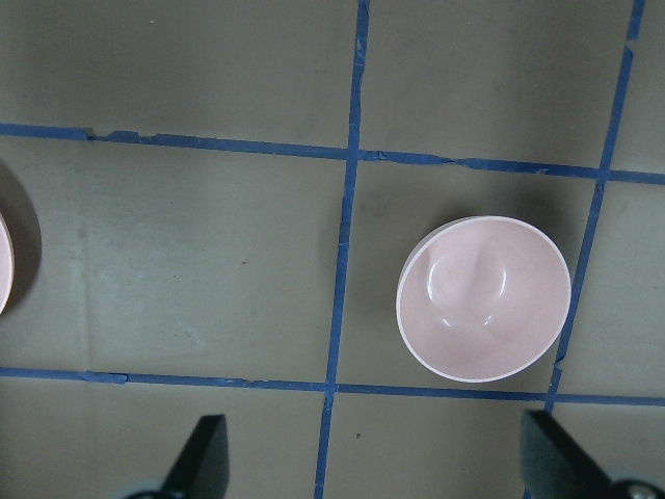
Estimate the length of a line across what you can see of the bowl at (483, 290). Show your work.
Actual size ~ 14.6 cm
Edges: (483, 216), (483, 381)
Size in pixels = 381 - 216 = 165 px
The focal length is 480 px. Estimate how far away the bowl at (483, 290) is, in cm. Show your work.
Distance = focal length * actual size / size in pixels = 480 * 14.6 / 165 = 42.5 cm
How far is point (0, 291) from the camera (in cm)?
42.7
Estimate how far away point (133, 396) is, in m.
0.49
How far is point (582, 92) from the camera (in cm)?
42.7
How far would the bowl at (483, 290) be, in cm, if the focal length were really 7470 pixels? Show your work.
Distance = focal length * actual size / size in pixels = 7470 * 14.6 / 165 = 661.0 cm
